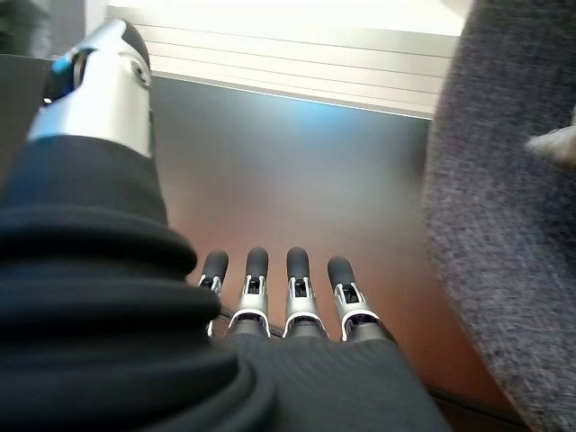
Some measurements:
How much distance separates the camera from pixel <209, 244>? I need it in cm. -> approximately 106.0 cm
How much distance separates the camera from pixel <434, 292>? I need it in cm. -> approximately 79.8 cm
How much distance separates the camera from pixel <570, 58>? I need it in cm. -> approximately 37.8 cm
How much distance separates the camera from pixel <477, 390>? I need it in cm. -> approximately 78.5 cm
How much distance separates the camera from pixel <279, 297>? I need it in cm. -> approximately 97.6 cm
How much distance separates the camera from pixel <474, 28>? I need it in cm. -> approximately 44.4 cm
